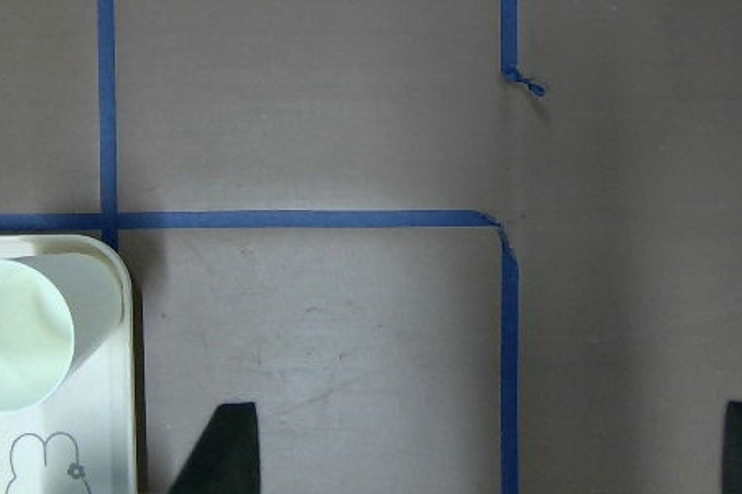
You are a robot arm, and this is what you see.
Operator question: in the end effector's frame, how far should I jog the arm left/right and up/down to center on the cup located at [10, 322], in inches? 10.4 inches to the left / 3.1 inches down
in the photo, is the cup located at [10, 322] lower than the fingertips No
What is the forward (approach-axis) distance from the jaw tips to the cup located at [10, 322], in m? About 0.274 meters
